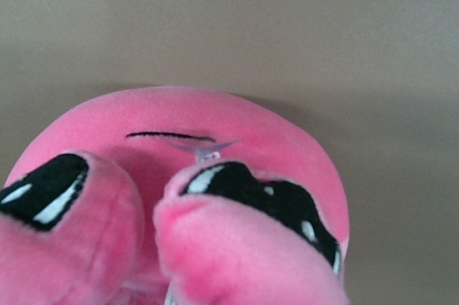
Measured in the wrist cam image, the toy at (170, 222)'s vertical distance from the end effector's aim line is 4.4cm up.
Relative to the camera, the toy at (170, 222) sits at a depth of 10.2cm.
Seen from the wrist camera, the toy at (170, 222) is offset from the fingertips by 0.3cm left.
